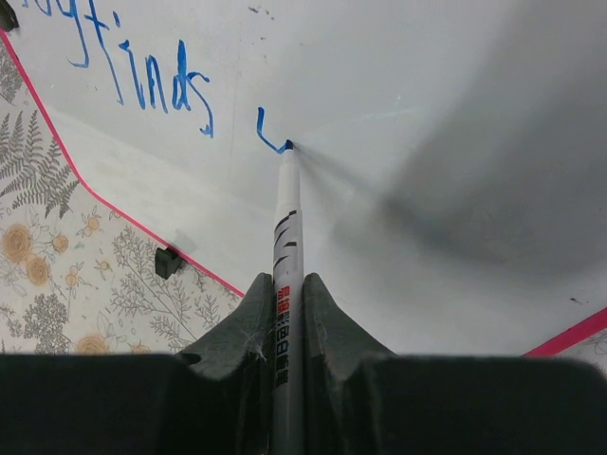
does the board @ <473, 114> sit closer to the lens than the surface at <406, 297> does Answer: yes
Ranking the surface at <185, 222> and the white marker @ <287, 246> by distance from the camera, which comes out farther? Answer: surface at <185, 222>
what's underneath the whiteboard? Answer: A light surface with a pattern of ferns and flowers.
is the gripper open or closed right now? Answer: It's closed around a marker.
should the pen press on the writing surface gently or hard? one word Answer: Gently
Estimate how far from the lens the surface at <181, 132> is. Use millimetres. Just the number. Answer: 214
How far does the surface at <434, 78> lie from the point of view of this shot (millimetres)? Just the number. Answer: 119
